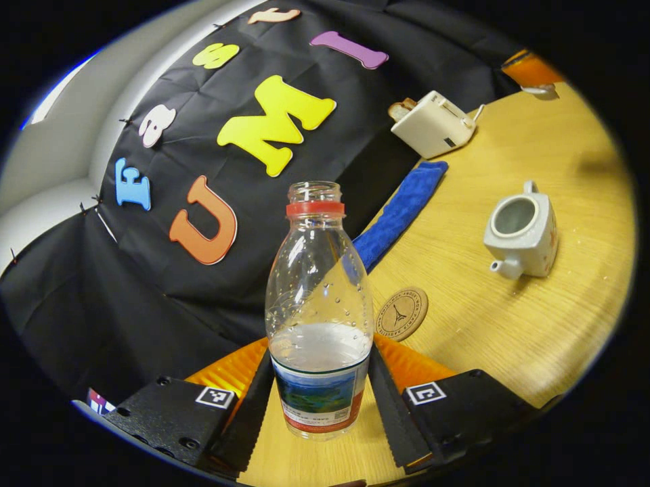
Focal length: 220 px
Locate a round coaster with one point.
(401,313)
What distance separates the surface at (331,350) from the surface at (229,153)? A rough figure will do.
69 cm
